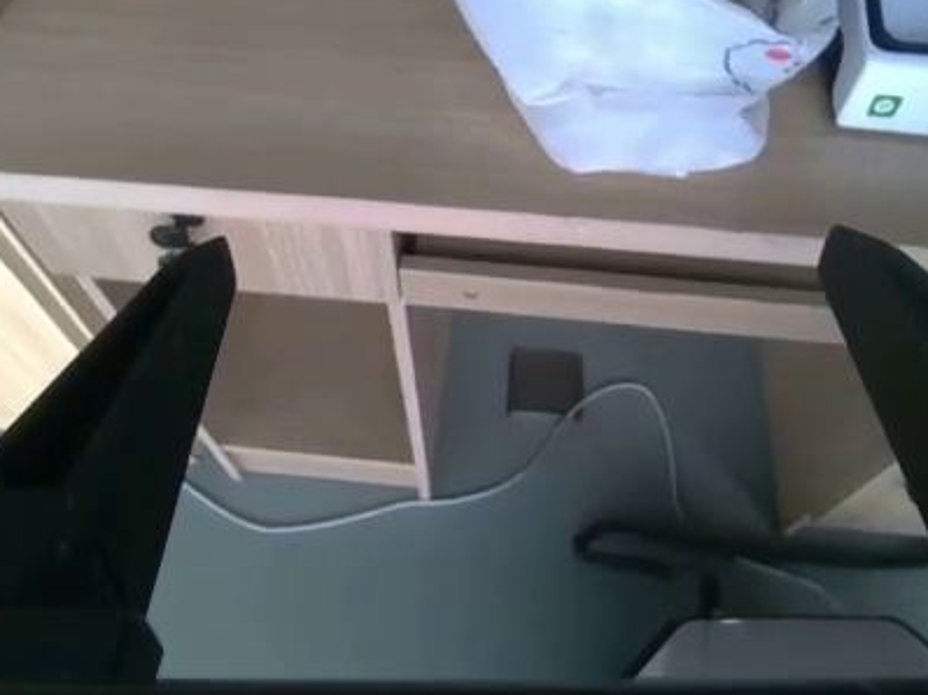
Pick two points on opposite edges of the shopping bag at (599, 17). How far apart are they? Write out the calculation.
True size ≈ 23.2 cm
Endpoints: (462, 17), (838, 17)
Size in pixels = 838 - 462 = 376 px
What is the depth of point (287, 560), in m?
1.05
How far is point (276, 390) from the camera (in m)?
1.06
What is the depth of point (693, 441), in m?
1.14
